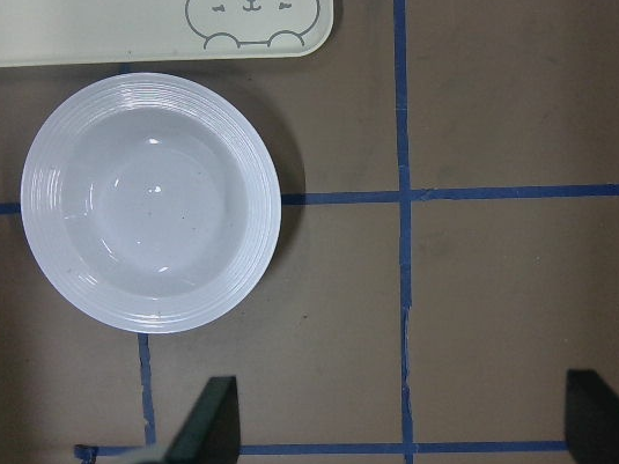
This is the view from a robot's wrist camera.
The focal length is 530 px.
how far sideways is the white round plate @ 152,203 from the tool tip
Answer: Around 199 millimetres left.
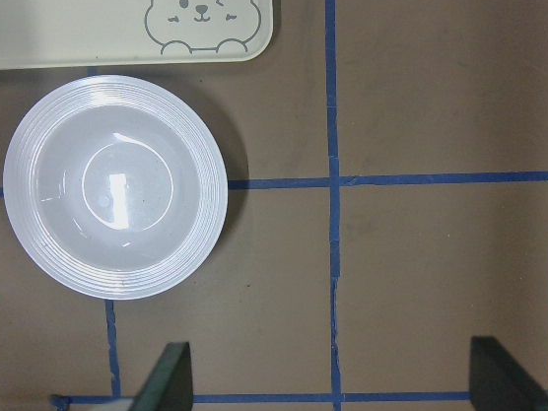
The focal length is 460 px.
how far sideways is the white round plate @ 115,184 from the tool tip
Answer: Around 198 millimetres left.
